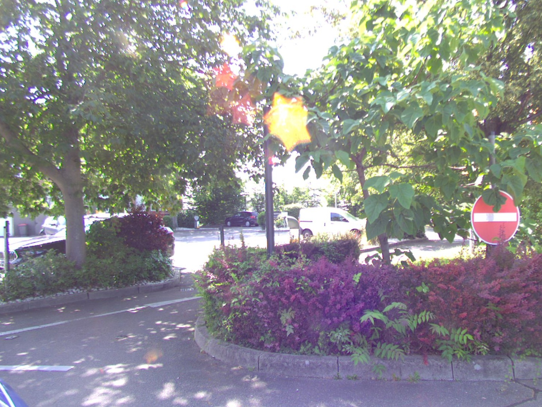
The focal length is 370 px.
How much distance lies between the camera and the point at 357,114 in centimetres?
363

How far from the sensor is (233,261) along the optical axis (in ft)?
45.1

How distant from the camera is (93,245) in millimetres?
9110

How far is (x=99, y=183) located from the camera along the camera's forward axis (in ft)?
38.1

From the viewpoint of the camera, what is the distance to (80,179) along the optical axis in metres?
8.94

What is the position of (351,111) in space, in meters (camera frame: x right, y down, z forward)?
(0.88, -0.96, 3.94)

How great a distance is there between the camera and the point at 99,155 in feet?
31.4

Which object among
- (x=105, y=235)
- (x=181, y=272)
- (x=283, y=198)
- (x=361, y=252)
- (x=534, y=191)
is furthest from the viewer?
(x=283, y=198)

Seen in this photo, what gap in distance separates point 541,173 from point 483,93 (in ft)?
3.87

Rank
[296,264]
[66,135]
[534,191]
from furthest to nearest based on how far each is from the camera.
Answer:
[66,135], [296,264], [534,191]

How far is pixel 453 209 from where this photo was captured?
435cm

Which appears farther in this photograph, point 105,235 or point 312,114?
point 105,235

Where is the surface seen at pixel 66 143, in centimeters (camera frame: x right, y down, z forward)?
(-450, -129, 862)

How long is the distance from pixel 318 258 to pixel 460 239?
3237 mm

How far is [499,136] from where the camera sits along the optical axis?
4.41 m

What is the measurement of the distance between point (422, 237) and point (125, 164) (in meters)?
14.2

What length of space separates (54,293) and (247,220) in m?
30.7

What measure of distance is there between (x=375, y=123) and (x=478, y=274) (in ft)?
13.3

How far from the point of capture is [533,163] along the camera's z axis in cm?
339

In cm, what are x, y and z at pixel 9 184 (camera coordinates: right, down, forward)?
(-554, -38, 837)

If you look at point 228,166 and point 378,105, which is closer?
point 378,105

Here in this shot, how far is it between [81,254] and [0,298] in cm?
170

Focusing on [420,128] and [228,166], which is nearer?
[420,128]
